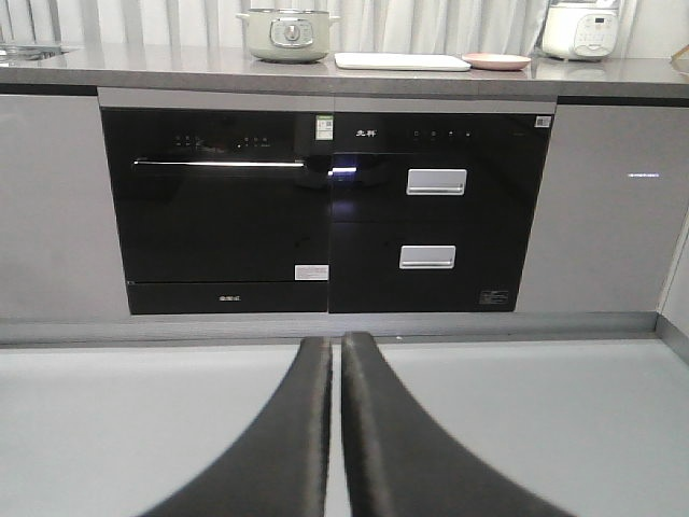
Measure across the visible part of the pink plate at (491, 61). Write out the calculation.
Actual span ≈ 17.9 cm
Edges: (463, 60), (527, 63)
Span in pixels = √((527 - 463)² + (63 - 60)²) = 64 px
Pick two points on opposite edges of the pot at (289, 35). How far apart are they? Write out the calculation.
Actual span ≈ 23.7 cm
Edges: (245, 35), (328, 35)
Span in pixels = 328 - 245 = 83 px
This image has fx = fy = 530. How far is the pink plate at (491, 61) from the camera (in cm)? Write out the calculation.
Depth = focal length · actual span / span in pixels = 530 · 17.9 / 64 = 148.2 cm
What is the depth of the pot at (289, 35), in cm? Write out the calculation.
Depth = focal length · actual span / span in pixels = 530 · 23.7 / 83 = 151.3 cm
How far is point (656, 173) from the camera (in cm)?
156.0
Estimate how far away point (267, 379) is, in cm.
151.4
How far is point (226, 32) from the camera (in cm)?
187.9
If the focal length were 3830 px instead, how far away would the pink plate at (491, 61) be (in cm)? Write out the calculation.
Depth = focal length · actual span / span in pixels = 3830 · 17.9 / 64 = 1071.2 cm
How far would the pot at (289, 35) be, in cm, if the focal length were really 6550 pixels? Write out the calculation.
Depth = focal length · actual span / span in pixels = 6550 · 23.7 / 83 = 1870.3 cm
